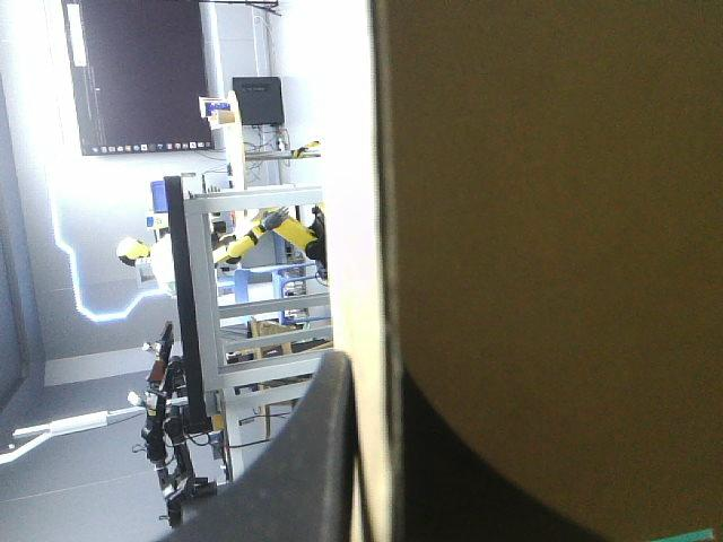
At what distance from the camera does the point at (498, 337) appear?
0.09 metres or so.
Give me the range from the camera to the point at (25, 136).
It's roughly 4.36 metres from the lens.
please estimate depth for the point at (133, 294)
That's 4.74 metres.
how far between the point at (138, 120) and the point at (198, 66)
approx 0.66 metres
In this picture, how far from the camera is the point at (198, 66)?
Somewhere near 4.60 metres.
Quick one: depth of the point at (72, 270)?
4.58 metres or so.
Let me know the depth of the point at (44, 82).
4.34 metres or so.
